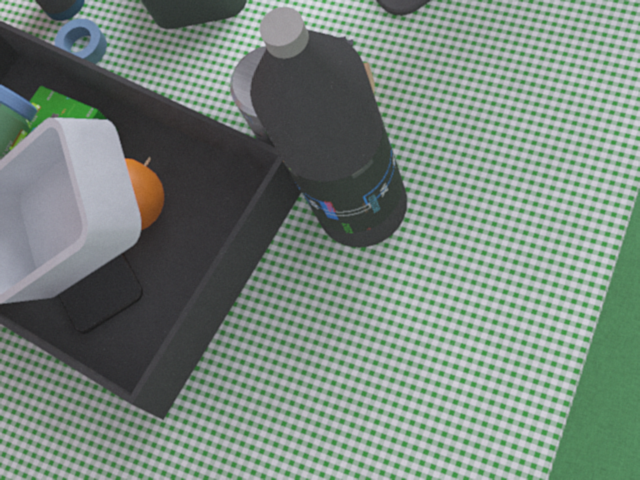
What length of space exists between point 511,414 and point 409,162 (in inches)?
10.15

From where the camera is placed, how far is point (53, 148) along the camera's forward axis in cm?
85.2

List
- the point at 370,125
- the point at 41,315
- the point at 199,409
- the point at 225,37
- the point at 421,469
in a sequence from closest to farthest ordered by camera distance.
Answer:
1. the point at 370,125
2. the point at 421,469
3. the point at 199,409
4. the point at 41,315
5. the point at 225,37

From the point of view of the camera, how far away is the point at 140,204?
0.913 m

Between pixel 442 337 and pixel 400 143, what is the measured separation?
0.198 meters

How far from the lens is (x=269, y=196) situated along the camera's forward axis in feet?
2.914

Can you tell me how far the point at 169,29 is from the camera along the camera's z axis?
3.444 ft

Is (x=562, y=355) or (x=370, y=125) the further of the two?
(x=562, y=355)

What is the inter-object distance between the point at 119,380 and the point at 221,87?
0.317 meters

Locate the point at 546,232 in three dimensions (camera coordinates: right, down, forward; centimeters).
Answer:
(20.5, -0.7, 88.1)

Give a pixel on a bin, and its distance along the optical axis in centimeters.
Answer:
(53, 209), 89.7 centimeters

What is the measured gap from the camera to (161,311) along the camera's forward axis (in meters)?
0.932

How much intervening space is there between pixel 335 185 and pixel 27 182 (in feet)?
1.034

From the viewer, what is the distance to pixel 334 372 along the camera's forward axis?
878 millimetres

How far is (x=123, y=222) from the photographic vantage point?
80.0 centimetres

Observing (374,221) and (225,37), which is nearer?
(374,221)

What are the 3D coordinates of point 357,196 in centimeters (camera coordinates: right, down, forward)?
(3.1, -3.6, 80.8)

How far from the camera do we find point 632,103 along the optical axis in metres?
0.907
